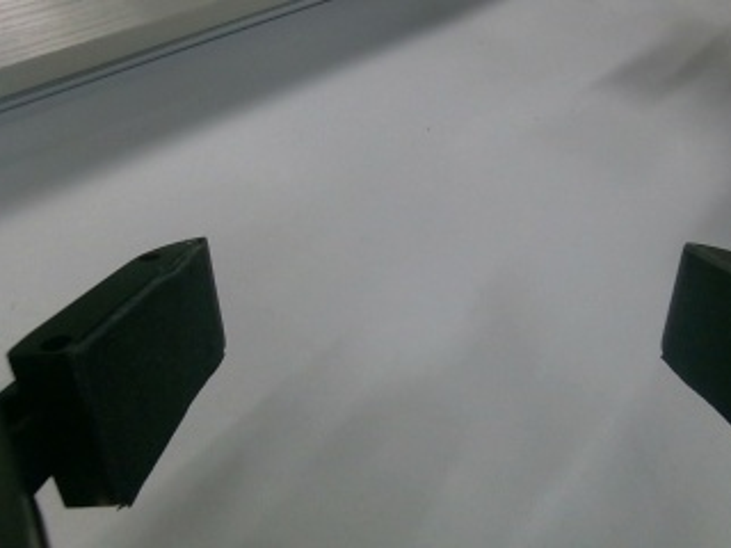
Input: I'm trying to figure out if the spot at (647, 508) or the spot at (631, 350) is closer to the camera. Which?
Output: the spot at (647, 508)
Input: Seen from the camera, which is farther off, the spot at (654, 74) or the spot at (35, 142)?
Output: the spot at (654, 74)
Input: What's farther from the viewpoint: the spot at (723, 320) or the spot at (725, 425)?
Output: the spot at (725, 425)
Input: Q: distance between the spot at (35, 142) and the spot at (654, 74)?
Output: approximately 264 mm
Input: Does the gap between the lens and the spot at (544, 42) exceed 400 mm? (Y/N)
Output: N
